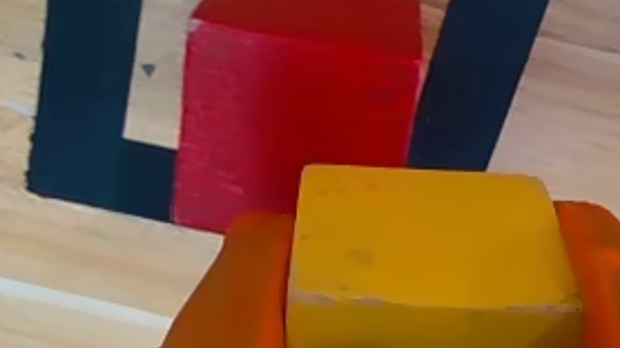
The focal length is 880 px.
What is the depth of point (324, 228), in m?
0.128
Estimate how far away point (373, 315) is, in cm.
11.8
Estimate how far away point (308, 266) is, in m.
0.121
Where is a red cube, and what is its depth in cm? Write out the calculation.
Location: (291, 85)
Endpoints: (181, 93), (416, 113)
Size in the image = sqrt((416 - 181)^2 + (113 - 93)^2) = 236 px
True size ≈ 4.0 cm
Depth = focal length * true size / size in the image = 880 * 4.0 / 236 = 14.9 cm
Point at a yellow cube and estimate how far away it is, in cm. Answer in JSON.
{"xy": [433, 271], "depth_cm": 12.3}
